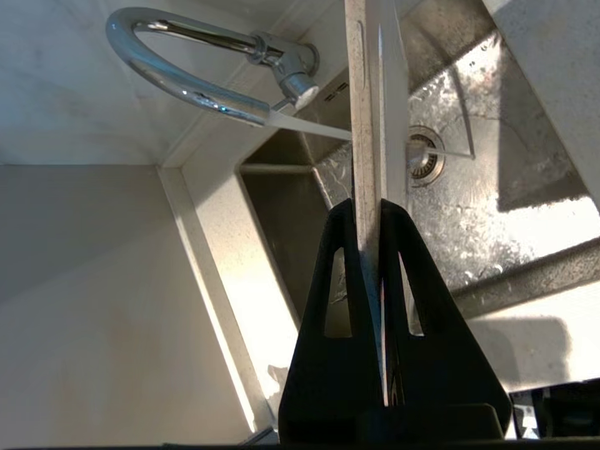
Checking the surface at (83, 184) against the surface at (259, 30), the farther from the camera turns out to be the surface at (83, 184).
Checking the surface at (589, 250) against the surface at (87, 192), the farther from the camera turns out to be the surface at (87, 192).
Checking the surface at (52, 74) against the surface at (456, 172), the farther from the camera turns out to be the surface at (456, 172).
In camera coordinates, the surface at (315, 170) has a depth of 99.5 centimeters.
The surface at (589, 250) lies at a distance from the surface at (87, 192) of about 95.0 centimeters.
